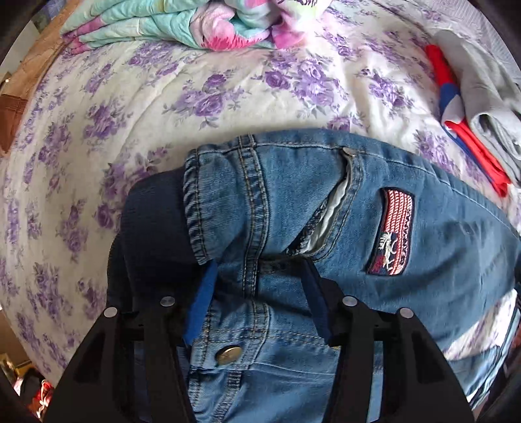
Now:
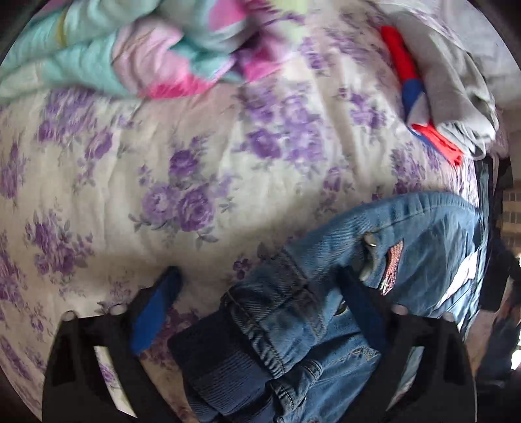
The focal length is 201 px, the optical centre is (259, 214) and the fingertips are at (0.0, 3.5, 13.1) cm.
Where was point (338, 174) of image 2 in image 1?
[346, 122]
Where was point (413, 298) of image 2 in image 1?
[433, 299]
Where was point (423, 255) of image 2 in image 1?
[449, 247]
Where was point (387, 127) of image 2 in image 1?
[413, 111]
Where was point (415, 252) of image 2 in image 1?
[437, 235]
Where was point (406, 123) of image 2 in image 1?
[441, 121]
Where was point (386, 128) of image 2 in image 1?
[411, 110]
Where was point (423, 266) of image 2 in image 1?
[451, 263]
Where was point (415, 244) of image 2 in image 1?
[438, 228]
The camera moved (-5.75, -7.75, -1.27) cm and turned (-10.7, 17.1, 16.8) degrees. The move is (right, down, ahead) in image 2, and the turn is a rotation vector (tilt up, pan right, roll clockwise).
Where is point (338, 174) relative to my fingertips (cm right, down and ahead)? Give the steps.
Same point in image 1: (346, 122)
Lens distortion: too large to triangulate
Depth: about 13.6 cm
Right of the camera: about 5.7 cm
Down from the camera: about -2.9 cm
From the fingertips = (right, down, depth) - fingertips = (5.7, -2.9, 13.6) - (0.0, 3.5, 13.1) = (5.7, -6.4, 0.5) cm
Between the fingers? no
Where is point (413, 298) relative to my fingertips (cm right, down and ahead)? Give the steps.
Same point in image 1: (433, 299)
Lens distortion: too large to triangulate
Depth: about 14.3 cm
Right of the camera: about 15.4 cm
Down from the camera: about 8.4 cm
From the fingertips = (right, down, depth) - fingertips = (15.4, 8.4, 14.3) - (0.0, 3.5, 13.1) = (15.4, 4.9, 1.2) cm
Between the fingers? no
